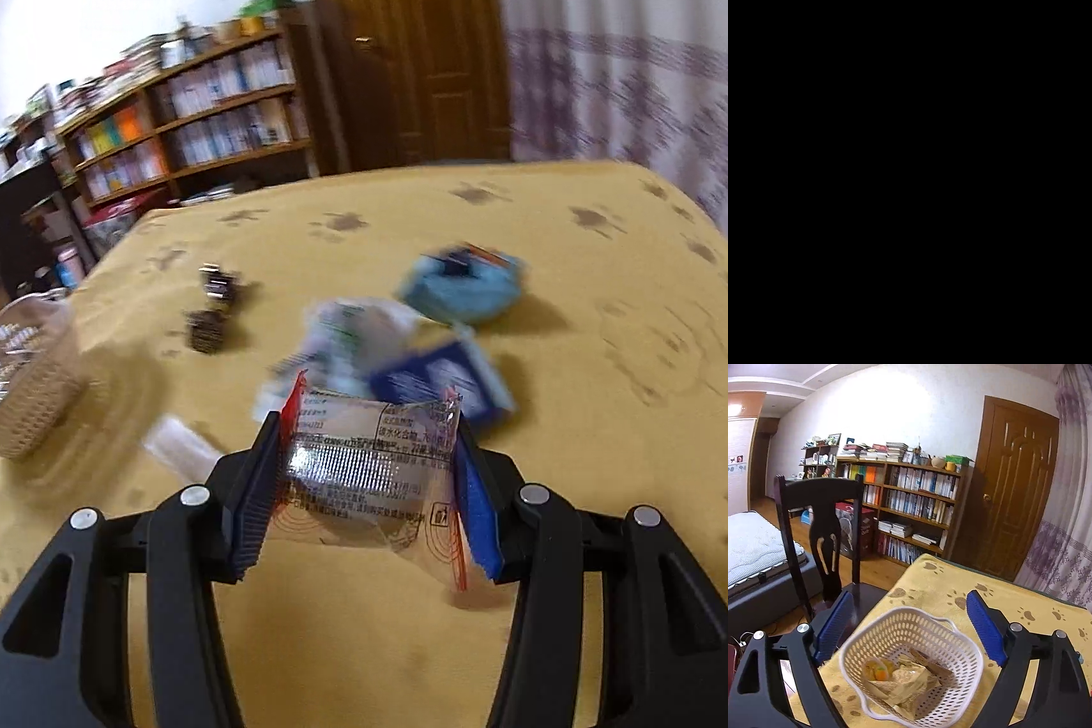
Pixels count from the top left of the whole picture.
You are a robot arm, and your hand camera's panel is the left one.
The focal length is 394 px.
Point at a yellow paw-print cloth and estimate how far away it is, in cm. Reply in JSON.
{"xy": [624, 409], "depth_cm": 18.7}
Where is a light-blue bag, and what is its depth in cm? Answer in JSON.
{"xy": [461, 288], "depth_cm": 24.1}
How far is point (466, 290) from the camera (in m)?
0.240
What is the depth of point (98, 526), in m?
0.058
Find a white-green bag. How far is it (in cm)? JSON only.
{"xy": [356, 332], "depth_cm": 24.2}
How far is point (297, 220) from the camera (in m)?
0.451
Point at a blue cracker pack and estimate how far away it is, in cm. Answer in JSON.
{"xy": [445, 384], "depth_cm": 20.4}
